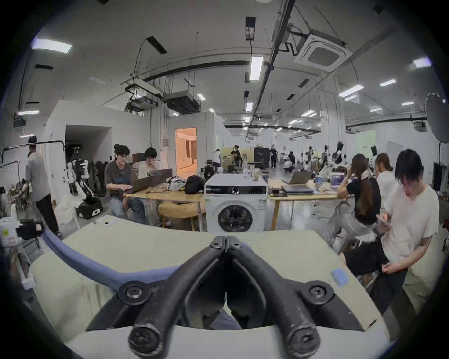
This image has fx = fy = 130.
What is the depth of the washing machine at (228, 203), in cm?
123.7
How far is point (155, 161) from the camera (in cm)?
206.7
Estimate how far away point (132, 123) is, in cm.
441.6
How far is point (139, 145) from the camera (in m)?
4.893
